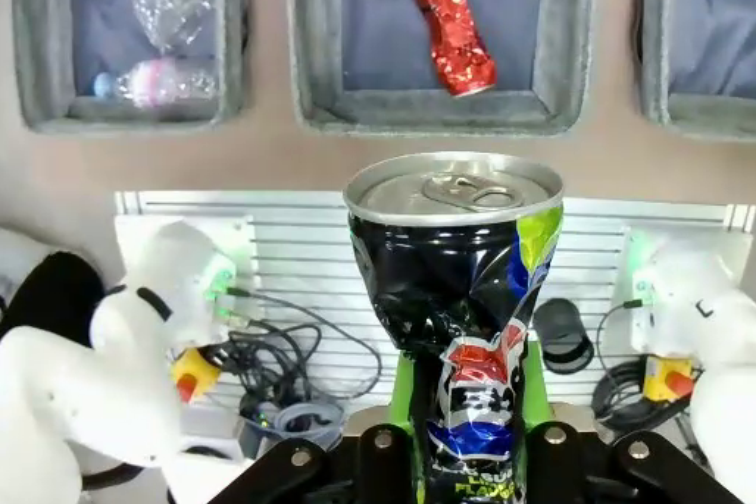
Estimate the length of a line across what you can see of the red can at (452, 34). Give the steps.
Actual span ≈ 4.5 cm
Edges: (432, 42), (475, 26)
Span in the image = √((475 - 432)² + (42 - 26)²) = 46 px
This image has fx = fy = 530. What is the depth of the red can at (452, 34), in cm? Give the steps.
Depth = focal length · actual span / span in the image = 530 · 4.5 / 46 = 51.8 cm
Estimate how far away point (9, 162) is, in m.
1.47
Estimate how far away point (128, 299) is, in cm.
60.6
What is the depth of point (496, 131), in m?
0.51
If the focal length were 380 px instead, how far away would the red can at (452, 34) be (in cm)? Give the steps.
Depth = focal length · actual span / span in the image = 380 · 4.5 / 46 = 37.2 cm
